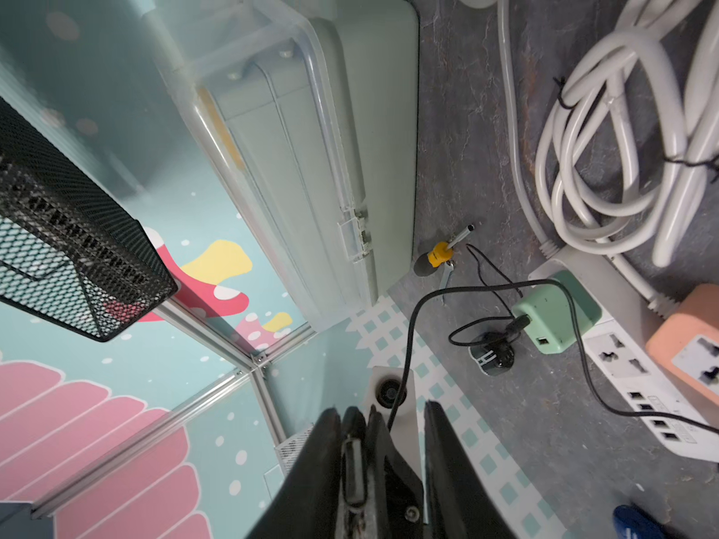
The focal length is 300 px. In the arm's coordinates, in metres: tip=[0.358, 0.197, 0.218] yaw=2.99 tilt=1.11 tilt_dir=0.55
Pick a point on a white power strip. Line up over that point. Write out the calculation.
White power strip: pixel (646, 387)
Going straight down, the gripper lands at: (677, 199)
Error right in the image ≈ 0.082 m, after correcting for the viewing angle (in raw pixels, the point is left of the landing spot)
Error up in the image ≈ -0.126 m
Image right, in the arm's axes = (cos(yaw), sin(yaw)) = (cos(2.99), sin(2.99)) = (-0.989, 0.151)
Image up, in the arm's axes = (-sin(yaw), cos(yaw)) = (-0.151, -0.989)
Move = error right × image right + error up × image up = 0.082 × (-0.989, 0.151) + (-0.126) × (-0.151, -0.989) = (-0.062, 0.137) m
Goal = tip + move = (0.358, 0.197) + (-0.062, 0.137) = (0.296, 0.334) m
Length of the move = √((-0.062)² + 0.137²) = 0.150 m
Already lined up (within 0.02 m)? 0.150 ≥ 0.02, so no
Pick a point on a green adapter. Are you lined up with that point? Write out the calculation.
Green adapter: pixel (558, 312)
Going straight down, the gripper lands at: (677, 199)
Error right in the image ≈ 0.009 m, after correcting for the viewing angle (in raw pixels, the point is left of the landing spot)
Error up in the image ≈ -0.097 m
Image right, in the arm's axes = (cos(yaw), sin(yaw)) = (cos(2.99), sin(2.99)) = (-0.989, 0.151)
Image up, in the arm's axes = (-sin(yaw), cos(yaw)) = (-0.151, -0.989)
Move = error right × image right + error up × image up = 0.009 × (-0.989, 0.151) + (-0.097) × (-0.151, -0.989) = (0.006, 0.097) m
Goal = tip + move = (0.358, 0.197) + (0.006, 0.097) = (0.364, 0.294) m
Length of the move = √(0.006² + 0.097²) = 0.097 m
Lined up (within 0.02 m)? 0.097 ≥ 0.02, so no
